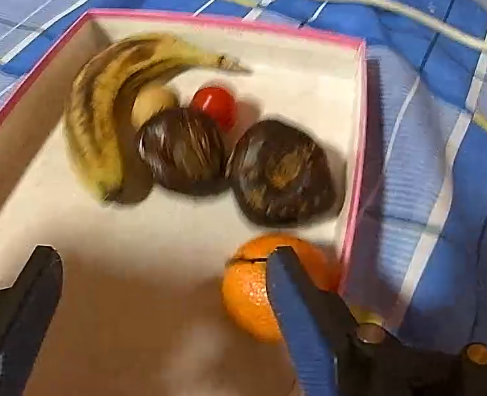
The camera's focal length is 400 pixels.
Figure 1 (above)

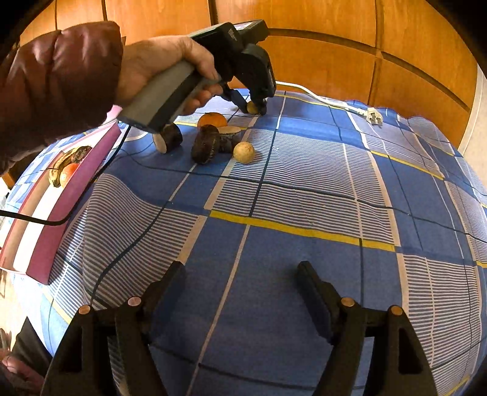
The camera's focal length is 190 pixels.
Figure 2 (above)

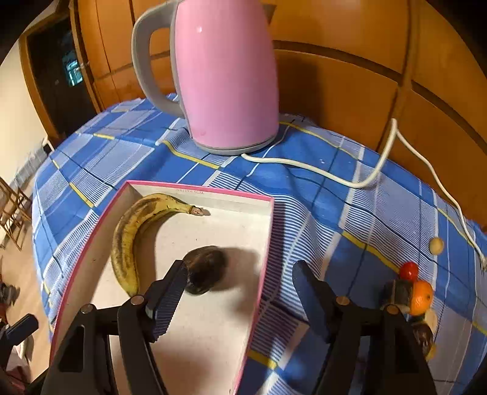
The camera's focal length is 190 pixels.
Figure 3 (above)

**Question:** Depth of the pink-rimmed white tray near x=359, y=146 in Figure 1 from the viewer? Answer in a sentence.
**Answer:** The camera is 17.2 cm from the pink-rimmed white tray near x=359, y=146 in Figure 1.

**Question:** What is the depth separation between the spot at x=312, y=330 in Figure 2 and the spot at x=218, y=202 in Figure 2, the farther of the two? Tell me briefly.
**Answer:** About 7.1 cm further away.

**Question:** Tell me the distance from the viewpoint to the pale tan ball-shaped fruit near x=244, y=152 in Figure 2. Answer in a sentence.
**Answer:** It's about 18.0 cm away.

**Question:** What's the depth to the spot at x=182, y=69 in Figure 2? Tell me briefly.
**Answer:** Estimated at 11.9 cm.

